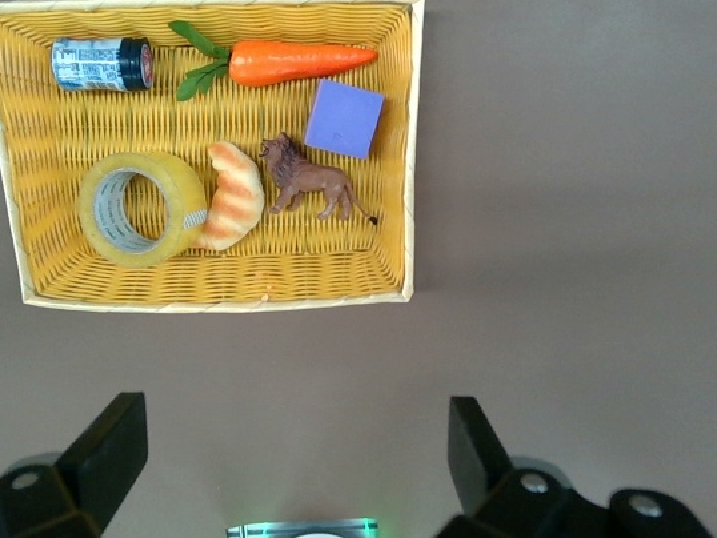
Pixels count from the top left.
> The gripper tips — how far from the tape located at 112,235 (inches)? Roughly is fine. Reply in plain English.
About 16 inches from the tape located at 112,235.
> does the gripper need to shift right to line up with the yellow basket located at 299,261
no
> Along the approach vector, what's the offset from the TCP to the yellow basket located at 299,261 (inches)? Roughly is fine. Reply in plain English.
Still 15 inches.
